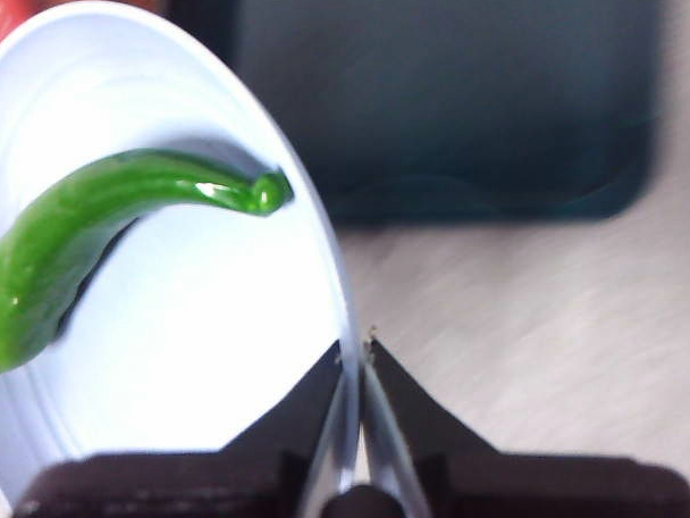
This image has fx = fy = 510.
(1) Looking at this photo, is point x=267, y=191 farther from the camera than point x=387, y=434? Answer yes or no.
Solution: Yes.
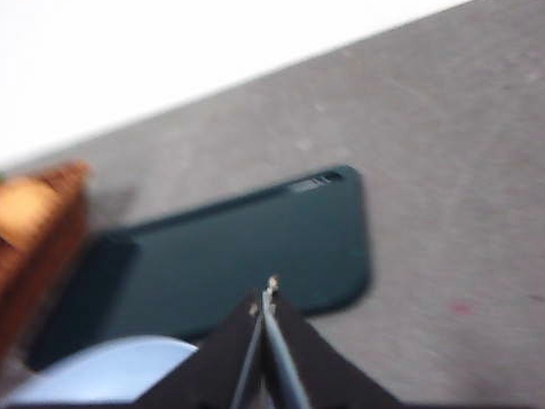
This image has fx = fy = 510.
(2) Looking at this photo, is point x=84, y=73 farther from the camera than point x=451, y=13? Answer yes or no.
Solution: Yes.
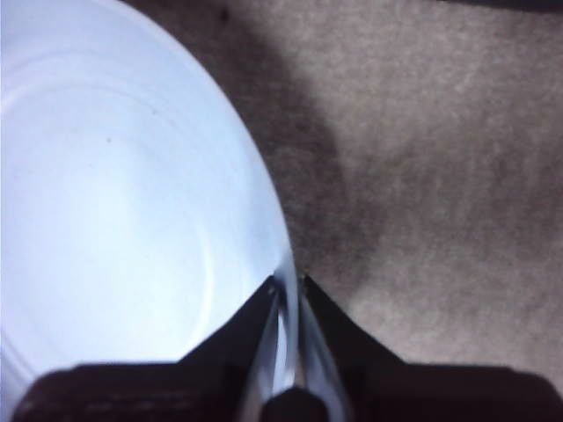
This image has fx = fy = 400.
(3) Looking at this photo, is point x=32, y=158 farther from the camera than point x=151, y=68? Answer yes or no.
Solution: Yes.
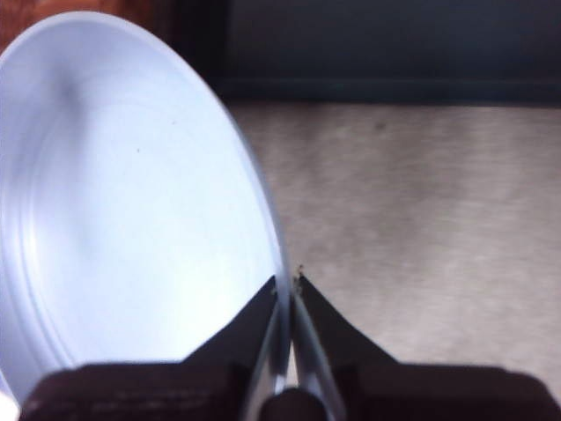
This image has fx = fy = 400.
(4) Looking at this photo, is point x=204, y=291 farther from the camera than point x=383, y=225? Answer yes or no.
Solution: No.
